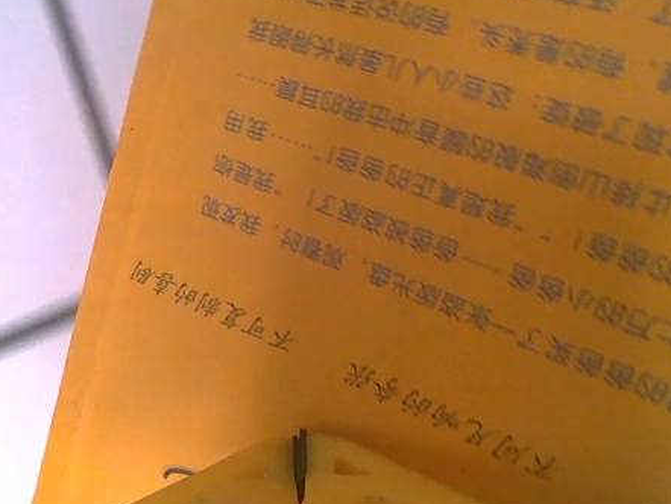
Q1. How far is the spot at (29, 196) from me, looking through this camera? Reply in plain English.
A1. Looking through the camera, the spot at (29, 196) is about 12.7 cm away.

Q2. Please tell me the depth of the spot at (195, 99) as seen from the camera. Reply in plain English.
A2. The depth at the spot at (195, 99) is 10.0 cm.

Q3. Give the depth of the spot at (308, 18) relative to the camera. Reply in plain English.
A3. The distance from the camera to the spot at (308, 18) is 9.2 cm.

Q4. Is the spot at (97, 380) nearer to the point the photo was taken from than the spot at (620, 226)? (yes/no)
A4. no

Q5. Where along the depth axis is the spot at (318, 152), counting from the camera? Reply in plain English.
A5. The camera's distance to the spot at (318, 152) comes out to 9.2 cm.

Q6. Checking: how far is the spot at (365, 299) from my camera right now? Reply in plain English.
A6. Along the camera's viewing axis, the spot at (365, 299) is 9.0 cm out.

